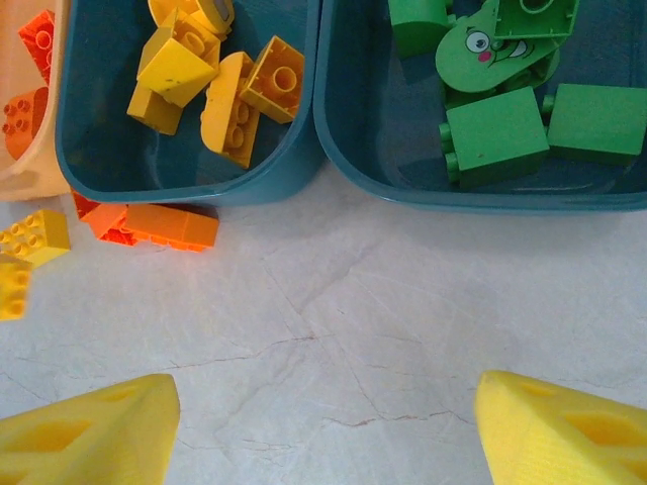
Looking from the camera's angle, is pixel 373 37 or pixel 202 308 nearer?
pixel 373 37

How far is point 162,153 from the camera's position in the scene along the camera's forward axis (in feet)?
0.931

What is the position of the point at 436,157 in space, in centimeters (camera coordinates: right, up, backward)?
(6.5, 4.8, -22.0)

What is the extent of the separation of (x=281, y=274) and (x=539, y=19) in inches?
7.12

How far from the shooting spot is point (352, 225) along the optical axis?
0.233m

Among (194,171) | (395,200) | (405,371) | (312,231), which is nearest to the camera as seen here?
(395,200)

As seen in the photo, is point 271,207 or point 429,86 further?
point 271,207

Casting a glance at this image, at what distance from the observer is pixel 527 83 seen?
7.97 inches

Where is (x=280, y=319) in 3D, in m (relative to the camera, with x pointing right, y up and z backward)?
(-0.023, -0.046, -0.239)

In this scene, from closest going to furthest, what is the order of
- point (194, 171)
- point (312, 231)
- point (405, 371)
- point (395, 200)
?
point (395, 200) → point (405, 371) → point (312, 231) → point (194, 171)

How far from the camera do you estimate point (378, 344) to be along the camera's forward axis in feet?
0.716

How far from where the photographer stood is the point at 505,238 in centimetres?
20.4

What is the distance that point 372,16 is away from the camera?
0.229 m

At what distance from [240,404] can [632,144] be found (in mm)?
244

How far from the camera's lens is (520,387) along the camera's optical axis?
79mm

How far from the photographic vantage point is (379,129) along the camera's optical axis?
23.1 centimetres

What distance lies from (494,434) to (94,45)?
30.0 cm

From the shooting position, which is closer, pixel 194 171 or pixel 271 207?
pixel 271 207

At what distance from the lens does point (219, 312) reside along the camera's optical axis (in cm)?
25.4

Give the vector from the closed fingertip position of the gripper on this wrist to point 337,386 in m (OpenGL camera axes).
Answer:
(0.009, -0.045, -0.129)

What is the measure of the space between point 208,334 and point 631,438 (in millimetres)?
227

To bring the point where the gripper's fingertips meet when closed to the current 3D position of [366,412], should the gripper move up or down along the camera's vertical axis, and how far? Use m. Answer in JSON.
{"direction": "down", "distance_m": 0.057}

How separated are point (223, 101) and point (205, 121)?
1.6 cm

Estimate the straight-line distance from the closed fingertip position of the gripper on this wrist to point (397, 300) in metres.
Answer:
0.132

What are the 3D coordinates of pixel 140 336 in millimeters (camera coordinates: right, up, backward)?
(-123, -64, -272)

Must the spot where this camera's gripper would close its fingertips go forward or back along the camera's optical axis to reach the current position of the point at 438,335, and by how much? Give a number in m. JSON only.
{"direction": "forward", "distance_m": 0.116}

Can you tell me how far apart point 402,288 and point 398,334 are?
0.99 inches
